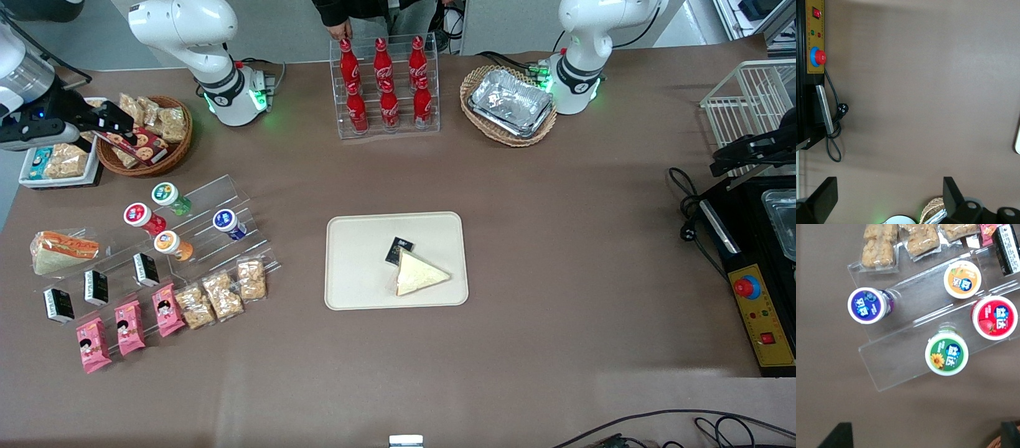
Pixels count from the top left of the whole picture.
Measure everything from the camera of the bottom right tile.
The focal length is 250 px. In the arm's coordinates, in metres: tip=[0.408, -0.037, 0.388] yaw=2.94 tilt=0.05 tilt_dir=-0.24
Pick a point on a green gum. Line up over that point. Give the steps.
Green gum: at (947, 354)
Where the gripper would land: (944, 363)
Error right in the picture ~ 0.003 m
Error up in the picture ~ 0.011 m
Picture right, in the arm's axes = (cos(yaw), sin(yaw)) = (cos(2.94), sin(2.94)) = (-0.980, 0.200)
Picture up, in the arm's axes = (-sin(yaw), cos(yaw)) = (-0.200, -0.980)
Move = error right * picture right + error up * picture up = 0.003 * (-0.980, 0.200) + 0.011 * (-0.200, -0.980) = (-0.005, -0.010) m
Target = tip + move = (0.408, -0.037) + (-0.005, -0.010) = (0.403, -0.047) m
Distance to move = sqrt((-0.005)**2 + (-0.010)**2) = 0.011 m
Lined up to begin with (within 0.02 m)? 0.011 < 0.02, so yes
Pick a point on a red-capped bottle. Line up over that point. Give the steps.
Red-capped bottle: at (994, 317)
Where the gripper would land: (944, 363)
Error right in the picture ~ 0.062 m
Error up in the picture ~ 0.056 m
Picture right, in the arm's axes = (cos(yaw), sin(yaw)) = (cos(2.94), sin(2.94)) = (-0.980, 0.200)
Picture up, in the arm's axes = (-sin(yaw), cos(yaw)) = (-0.200, -0.980)
Move = error right * picture right + error up * picture up = 0.062 * (-0.980, 0.200) + 0.056 * (-0.200, -0.980) = (-0.072, -0.042) m
Target = tip + move = (0.408, -0.037) + (-0.072, -0.042) = (0.336, -0.079) m
Distance to move = sqrt((-0.072)**2 + (-0.042)**2) = 0.083 m
Lined up to begin with (within 0.02 m)? 0.083 >= 0.02, so no
